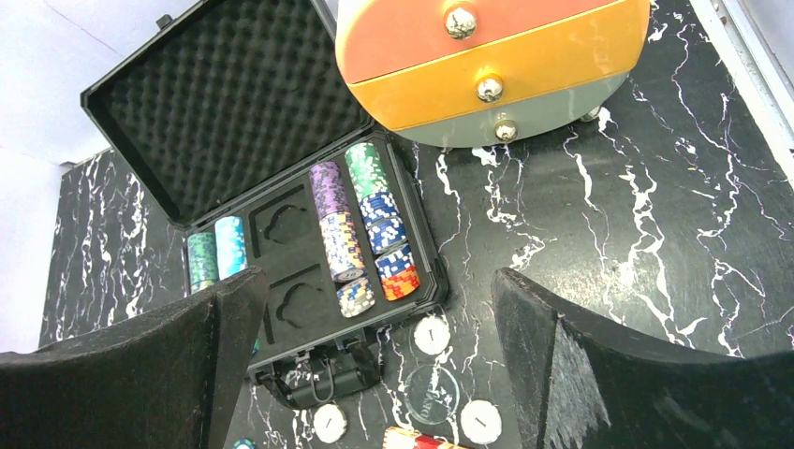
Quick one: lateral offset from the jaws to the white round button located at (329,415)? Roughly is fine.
7 centimeters to the left
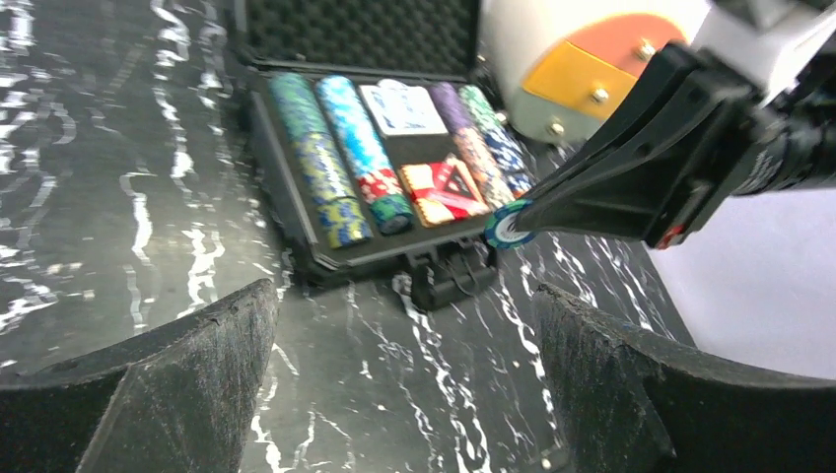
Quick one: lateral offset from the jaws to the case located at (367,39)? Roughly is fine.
5 centimeters to the left
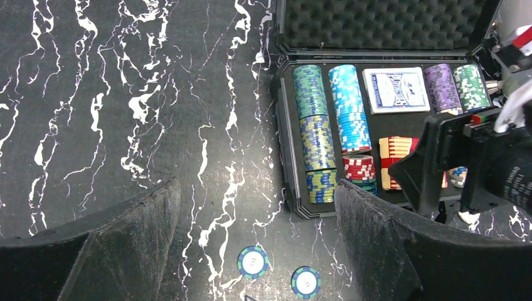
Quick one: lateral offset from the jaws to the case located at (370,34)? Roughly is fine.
16 centimeters to the right
